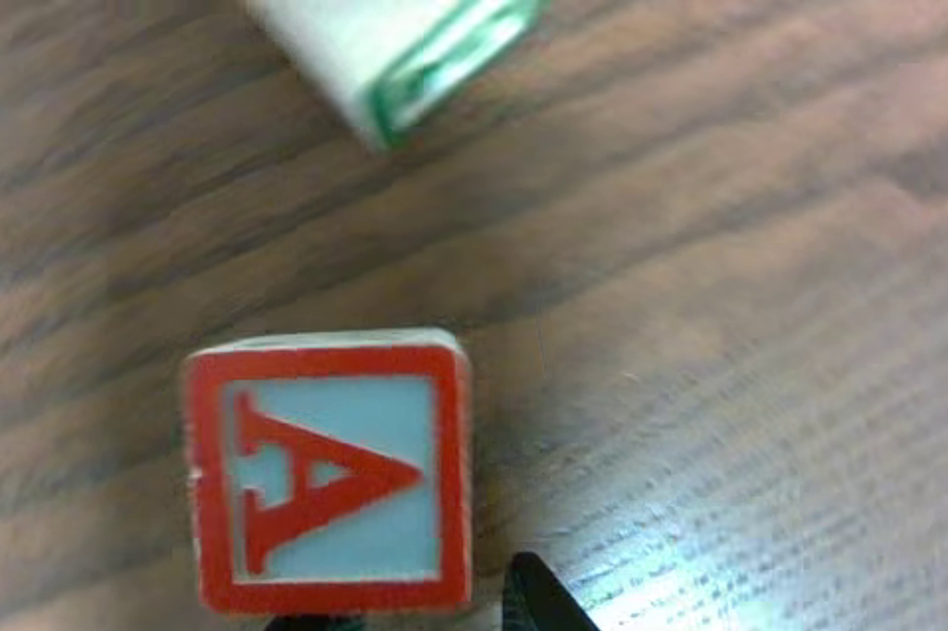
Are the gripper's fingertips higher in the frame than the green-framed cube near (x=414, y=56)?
no
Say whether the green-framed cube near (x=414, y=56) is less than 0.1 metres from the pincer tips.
yes
